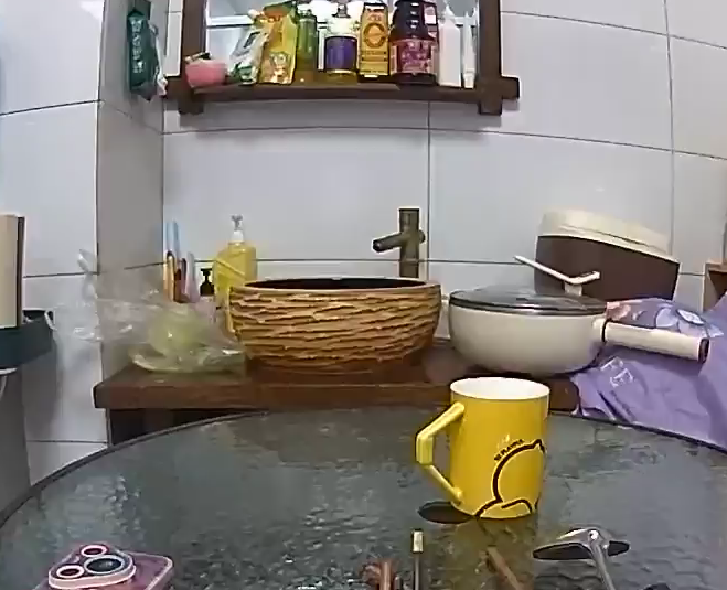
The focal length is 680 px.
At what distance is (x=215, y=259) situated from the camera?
1.433m

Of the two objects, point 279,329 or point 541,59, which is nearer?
point 279,329

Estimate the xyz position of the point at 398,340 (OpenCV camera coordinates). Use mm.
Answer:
(59, 75, 1130)

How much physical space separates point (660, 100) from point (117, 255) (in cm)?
127.4

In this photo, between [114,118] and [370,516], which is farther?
[114,118]

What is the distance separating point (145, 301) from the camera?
1104 mm

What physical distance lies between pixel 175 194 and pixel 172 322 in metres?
0.449

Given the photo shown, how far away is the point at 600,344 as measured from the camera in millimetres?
1098

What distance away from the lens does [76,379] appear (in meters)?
1.111

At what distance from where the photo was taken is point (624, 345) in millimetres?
1063

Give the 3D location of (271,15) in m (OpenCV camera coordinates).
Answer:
(-0.196, -0.618, 1.392)

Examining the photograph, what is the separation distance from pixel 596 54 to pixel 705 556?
1333 mm

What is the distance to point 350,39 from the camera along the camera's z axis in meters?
1.392

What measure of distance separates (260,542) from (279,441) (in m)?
0.264

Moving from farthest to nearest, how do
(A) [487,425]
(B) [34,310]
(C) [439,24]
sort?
(C) [439,24]
(B) [34,310]
(A) [487,425]

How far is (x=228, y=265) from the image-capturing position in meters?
1.423

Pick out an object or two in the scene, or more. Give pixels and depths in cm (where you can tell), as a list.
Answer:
- white pot (524, 328): 107.2 cm
- yellow mug (489, 448): 53.0 cm
- round glass table (181, 495)
- woven basin (333, 315): 108.2 cm

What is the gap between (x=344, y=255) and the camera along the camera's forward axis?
1513 mm
